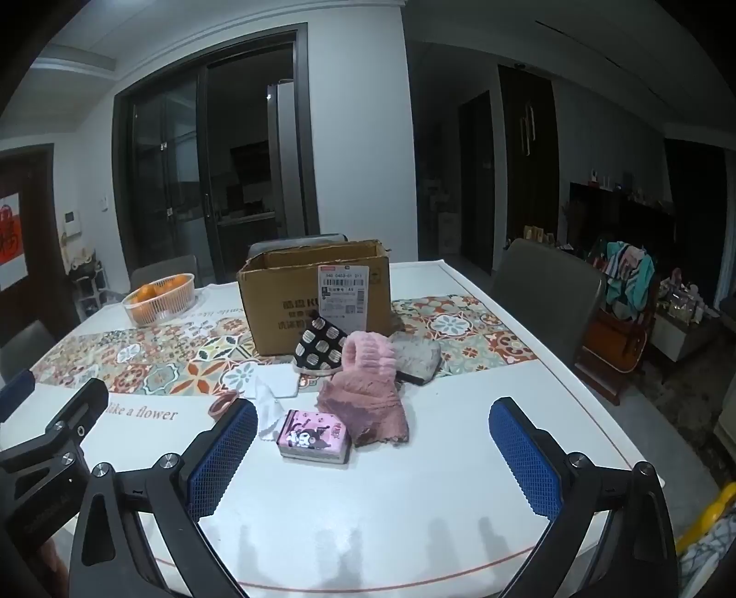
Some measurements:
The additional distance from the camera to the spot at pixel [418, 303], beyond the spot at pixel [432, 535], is 43 cm.
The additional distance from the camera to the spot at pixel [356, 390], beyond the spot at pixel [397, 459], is 5 cm.
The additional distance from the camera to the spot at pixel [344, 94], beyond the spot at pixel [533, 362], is 87 cm.
